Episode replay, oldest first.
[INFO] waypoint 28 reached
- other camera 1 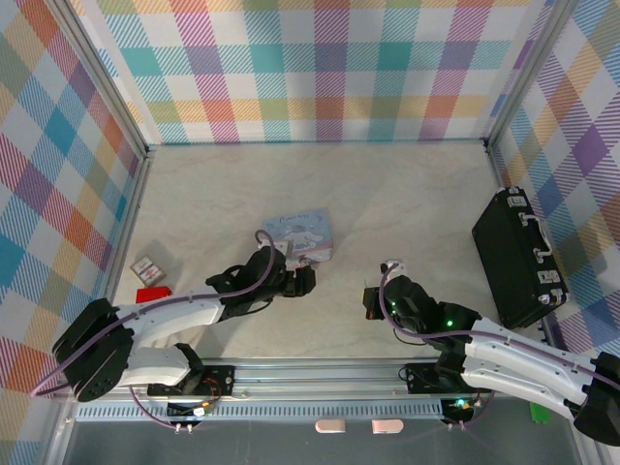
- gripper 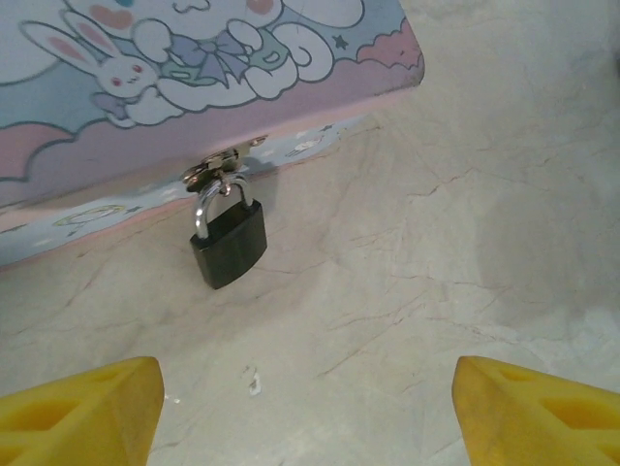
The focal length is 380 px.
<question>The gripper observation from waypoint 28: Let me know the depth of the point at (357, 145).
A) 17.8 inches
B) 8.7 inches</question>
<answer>B</answer>
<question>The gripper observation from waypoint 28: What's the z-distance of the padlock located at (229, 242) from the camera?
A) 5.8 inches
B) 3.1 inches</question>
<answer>A</answer>
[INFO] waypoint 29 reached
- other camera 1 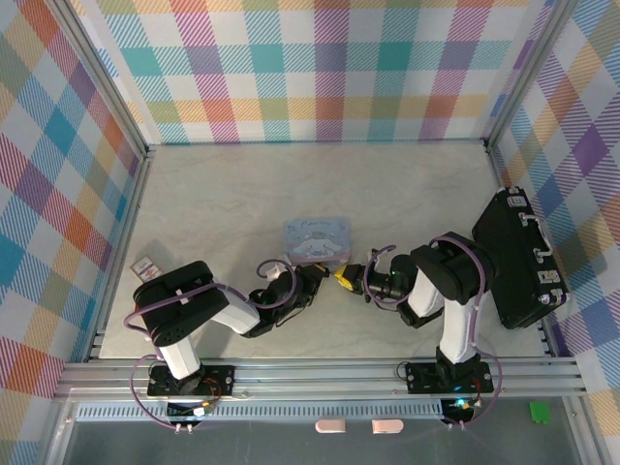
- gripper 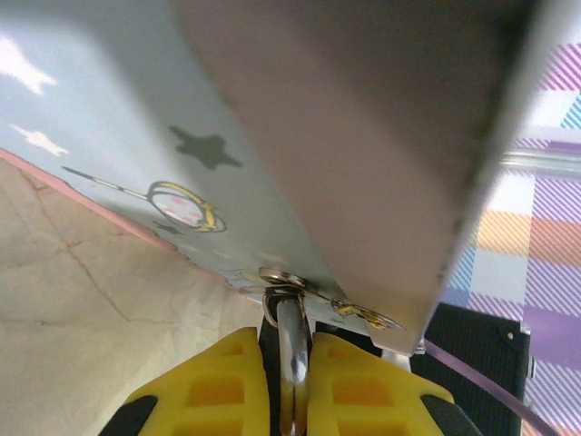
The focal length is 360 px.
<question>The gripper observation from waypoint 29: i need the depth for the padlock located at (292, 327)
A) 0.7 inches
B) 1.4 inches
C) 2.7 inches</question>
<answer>C</answer>
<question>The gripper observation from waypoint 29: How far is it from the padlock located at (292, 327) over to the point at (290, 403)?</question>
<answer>0.5 inches</answer>
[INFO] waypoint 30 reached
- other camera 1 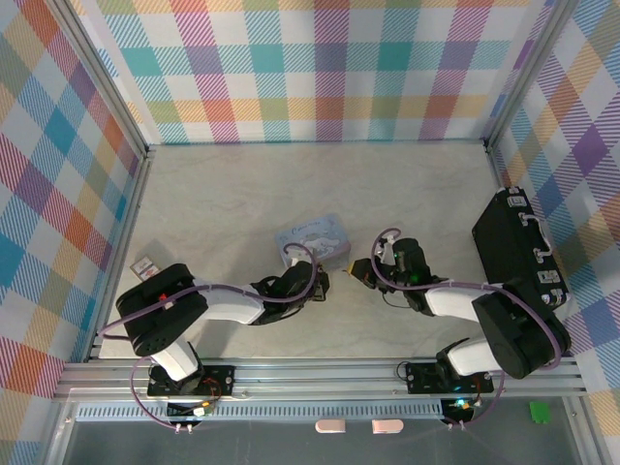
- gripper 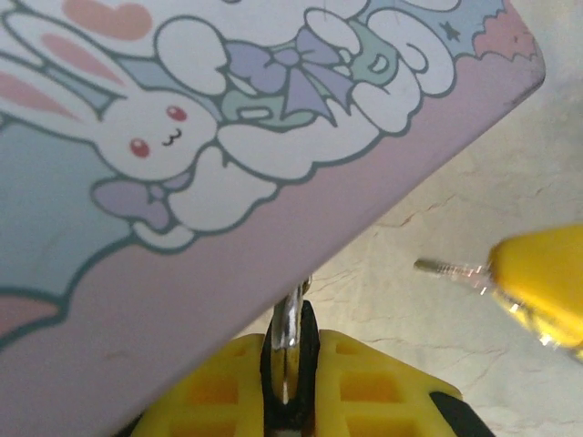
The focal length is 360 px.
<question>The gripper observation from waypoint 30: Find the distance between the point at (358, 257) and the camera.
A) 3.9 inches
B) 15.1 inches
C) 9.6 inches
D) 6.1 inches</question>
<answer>D</answer>
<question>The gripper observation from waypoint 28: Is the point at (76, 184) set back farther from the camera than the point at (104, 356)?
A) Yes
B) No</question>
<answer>B</answer>
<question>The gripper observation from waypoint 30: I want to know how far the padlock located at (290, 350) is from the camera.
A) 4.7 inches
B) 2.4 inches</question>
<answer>B</answer>
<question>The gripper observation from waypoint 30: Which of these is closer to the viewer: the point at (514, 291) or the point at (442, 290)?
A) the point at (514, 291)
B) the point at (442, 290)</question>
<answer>A</answer>
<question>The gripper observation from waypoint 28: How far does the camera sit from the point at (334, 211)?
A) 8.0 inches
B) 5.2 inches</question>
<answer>A</answer>
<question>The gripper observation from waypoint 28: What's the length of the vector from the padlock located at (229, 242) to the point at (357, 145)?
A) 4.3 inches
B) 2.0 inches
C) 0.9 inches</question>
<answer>A</answer>
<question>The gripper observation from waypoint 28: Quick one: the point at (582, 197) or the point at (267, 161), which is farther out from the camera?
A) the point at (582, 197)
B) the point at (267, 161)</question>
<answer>A</answer>
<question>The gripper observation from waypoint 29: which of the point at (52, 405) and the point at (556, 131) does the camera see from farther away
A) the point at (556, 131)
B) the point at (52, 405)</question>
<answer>A</answer>
